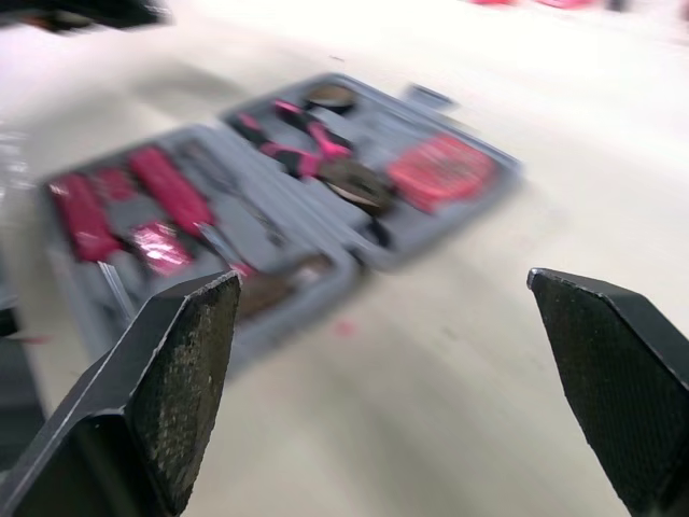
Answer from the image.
Operator: Looking at this photo, what's the depth of the spot at [249, 237]? Answer in m.
Robot: 0.227 metres.
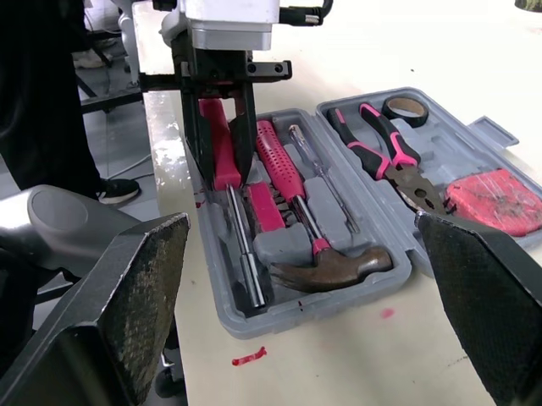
Operator: Looking at this photo, what's the depth of the spot at [483, 140]? Answer in m.
Robot: 0.278 metres.
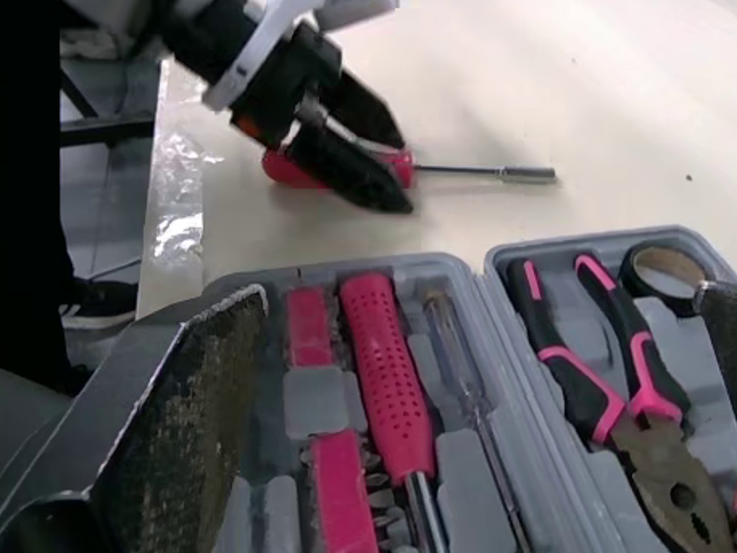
Operator: Looking at this photo, what's the depth of the spot at [555, 307]? Answer in m.
Robot: 0.279 metres.
